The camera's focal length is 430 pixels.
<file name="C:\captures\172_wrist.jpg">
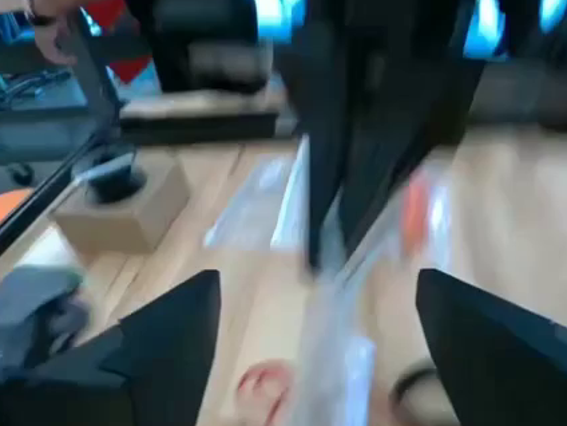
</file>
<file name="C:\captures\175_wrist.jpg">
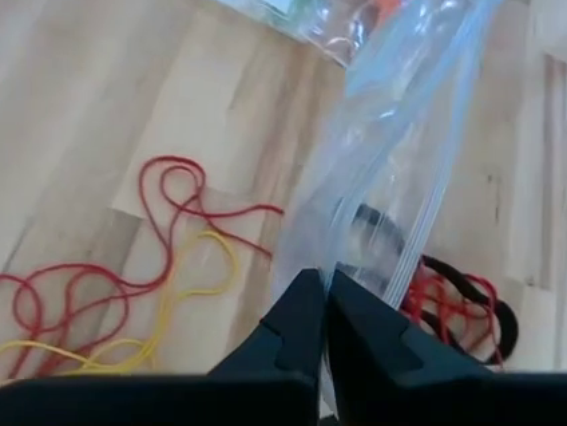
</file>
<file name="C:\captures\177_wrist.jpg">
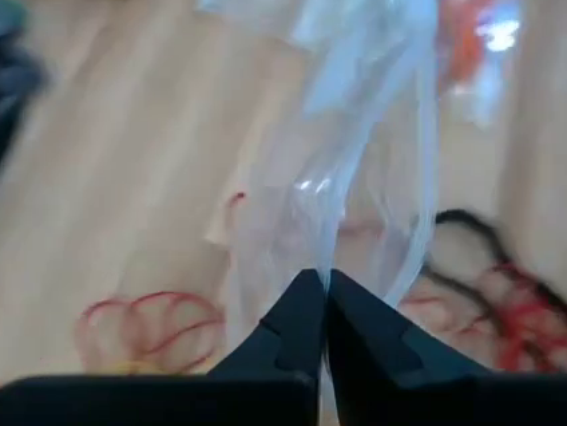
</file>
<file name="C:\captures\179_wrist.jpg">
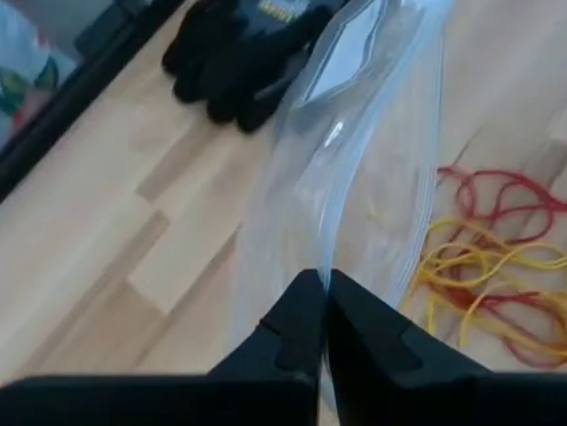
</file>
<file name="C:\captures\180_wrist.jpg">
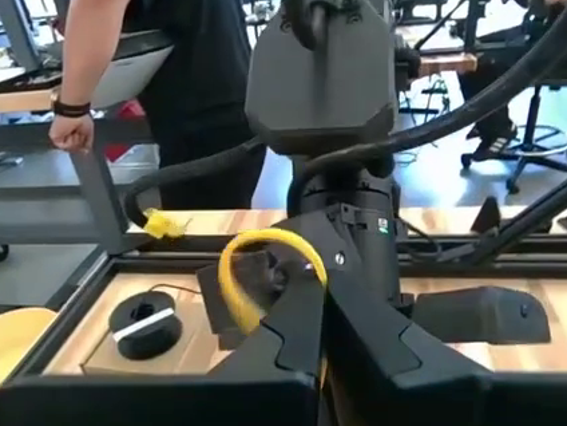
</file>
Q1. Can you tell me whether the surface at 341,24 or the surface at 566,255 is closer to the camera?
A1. surface at 341,24

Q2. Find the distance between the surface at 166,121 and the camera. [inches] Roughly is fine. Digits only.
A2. 41

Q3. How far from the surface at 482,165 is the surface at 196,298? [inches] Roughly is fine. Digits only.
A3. 97

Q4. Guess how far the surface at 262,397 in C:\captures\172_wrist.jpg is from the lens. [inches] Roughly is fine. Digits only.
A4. 12

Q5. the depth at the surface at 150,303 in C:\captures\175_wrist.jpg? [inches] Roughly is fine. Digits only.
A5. 9

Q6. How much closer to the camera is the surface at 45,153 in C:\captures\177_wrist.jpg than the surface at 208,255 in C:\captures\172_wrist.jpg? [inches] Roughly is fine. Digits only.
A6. 6

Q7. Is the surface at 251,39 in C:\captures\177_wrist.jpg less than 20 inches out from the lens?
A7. Yep

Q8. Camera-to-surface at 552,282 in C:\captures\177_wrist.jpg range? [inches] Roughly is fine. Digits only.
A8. 11

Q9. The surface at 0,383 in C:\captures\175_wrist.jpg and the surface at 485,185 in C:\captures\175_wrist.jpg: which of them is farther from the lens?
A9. surface at 485,185 in C:\captures\175_wrist.jpg

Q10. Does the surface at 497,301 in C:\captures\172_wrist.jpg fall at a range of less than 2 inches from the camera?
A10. Nope

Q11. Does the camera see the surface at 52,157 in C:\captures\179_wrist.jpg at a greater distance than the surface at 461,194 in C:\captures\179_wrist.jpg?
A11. Yep

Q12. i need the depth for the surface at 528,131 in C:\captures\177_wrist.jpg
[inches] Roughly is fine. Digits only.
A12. 13

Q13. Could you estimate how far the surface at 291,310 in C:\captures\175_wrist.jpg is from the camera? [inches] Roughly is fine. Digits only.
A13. 3

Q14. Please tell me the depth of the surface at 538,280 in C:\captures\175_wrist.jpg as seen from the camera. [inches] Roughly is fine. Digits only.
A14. 12

